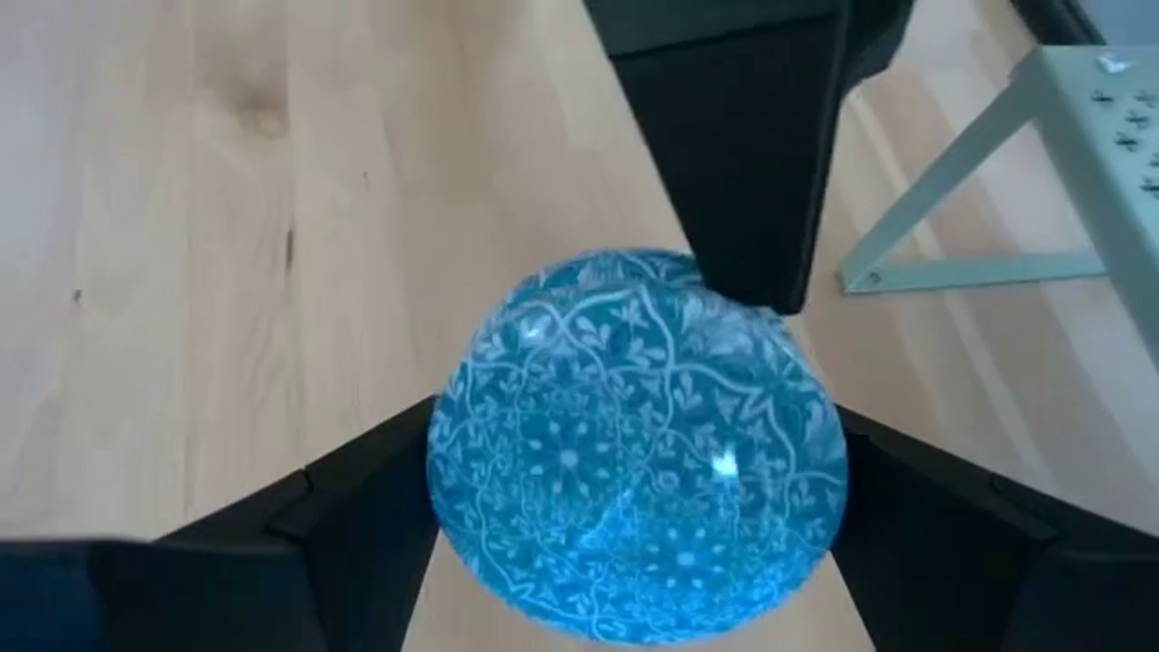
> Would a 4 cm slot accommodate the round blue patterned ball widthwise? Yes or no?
no
